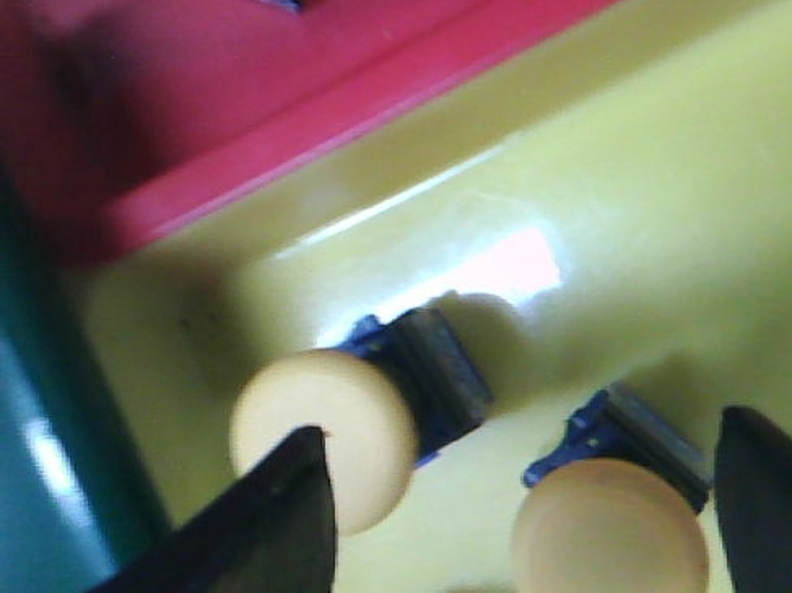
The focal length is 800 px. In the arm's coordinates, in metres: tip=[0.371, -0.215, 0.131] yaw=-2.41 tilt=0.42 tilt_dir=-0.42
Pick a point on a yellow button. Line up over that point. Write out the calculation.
Yellow button: at (609, 548)
Where the gripper would land: (595, 394)
Offset right in the picture ≈ 0.007 m
Offset up in the picture ≈ -0.020 m
Picture right, in the arm's axes = (cos(yaw), sin(yaw)) = (cos(-2.41), sin(-2.41)) = (-0.744, -0.668)
Picture up, in the arm's axes = (-sin(yaw), cos(yaw)) = (0.668, -0.744)
Move = offset right × picture right + offset up × picture up = 0.007 × (-0.744, -0.668) + (-0.020) × (0.668, -0.744) = (-0.019, 0.010) m
New position = tip + move = (0.371, -0.215) + (-0.019, 0.010) = (0.352, -0.205) m
Distance to move = √((-0.019)² + 0.010²) = 0.021 m
Lined up before the move (within 0.02 m)? 0.021 ≥ 0.02, so no
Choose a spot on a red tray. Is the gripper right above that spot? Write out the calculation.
Red tray: at (165, 93)
Where the gripper would land: (595, 394)
Offset right in the picture ≈ -0.127 m
Offset up in the picture ≈ 0.089 m
Picture right, in the arm's axes = (cos(yaw), sin(yaw)) = (cos(-2.41), sin(-2.41)) = (-0.744, -0.668)
Picture up, in the arm's axes = (-sin(yaw), cos(yaw)) = (0.668, -0.744)
Move = offset right × picture right + offset up × picture up = -0.127 × (-0.744, -0.668) + 0.089 × (0.668, -0.744) = (0.154, 0.019) m
New position = tip + move = (0.371, -0.215) + (0.154, 0.019) = (0.525, -0.196) m
Distance to move = √(0.154² + 0.019²) = 0.155 m
Lined up (within 0.02 m)? 0.155 ≥ 0.02, so no
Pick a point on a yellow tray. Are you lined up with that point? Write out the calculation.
Yellow tray: at (753, 190)
Where the gripper would land: (595, 394)
Offset right in the picture ≈ 0.042 m
Offset up in the picture ≈ 0.051 m
Picture right, in the arm's axes = (cos(yaw), sin(yaw)) = (cos(-2.41), sin(-2.41)) = (-0.744, -0.668)
Picture up, in the arm's axes = (-sin(yaw), cos(yaw)) = (0.668, -0.744)
Move = offset right × picture right + offset up × picture up = 0.042 × (-0.744, -0.668) + 0.051 × (0.668, -0.744) = (0.003, -0.066) m
New position = tip + move = (0.371, -0.215) + (0.003, -0.066) = (0.374, -0.281) m
Distance to move = √(0.003² + (-0.066)²) = 0.066 m
Lined up (within 0.02 m)? 0.066 ≥ 0.02, so no
